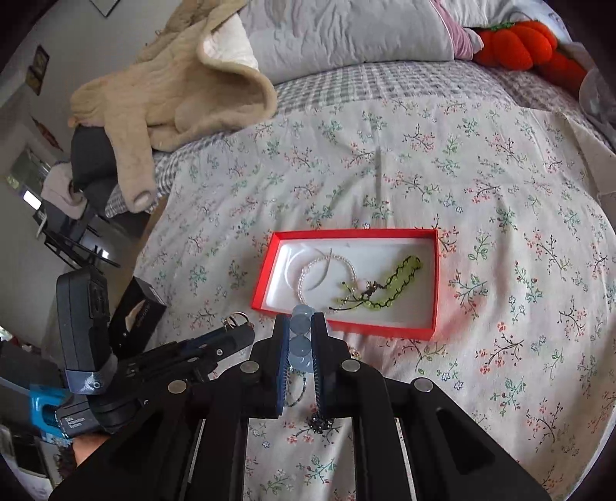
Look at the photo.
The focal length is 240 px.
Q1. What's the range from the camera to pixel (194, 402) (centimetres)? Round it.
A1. 6cm

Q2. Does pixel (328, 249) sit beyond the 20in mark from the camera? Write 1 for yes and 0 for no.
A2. 0

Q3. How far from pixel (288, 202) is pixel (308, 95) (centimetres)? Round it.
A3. 30cm

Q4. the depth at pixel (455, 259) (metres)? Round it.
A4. 0.22m

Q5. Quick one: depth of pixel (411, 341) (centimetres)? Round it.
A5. 21cm

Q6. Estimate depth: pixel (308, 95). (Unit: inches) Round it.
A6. 18in

